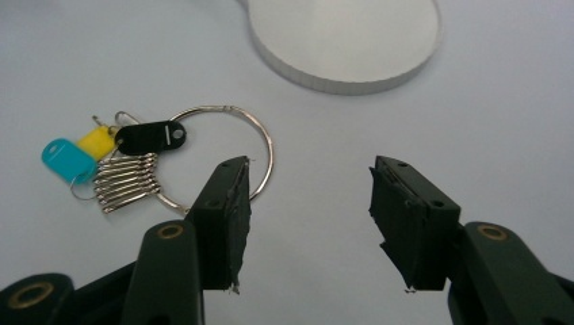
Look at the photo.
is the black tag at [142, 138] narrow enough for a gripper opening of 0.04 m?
yes
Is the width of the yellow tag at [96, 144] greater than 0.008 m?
yes
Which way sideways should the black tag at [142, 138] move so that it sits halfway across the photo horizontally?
right
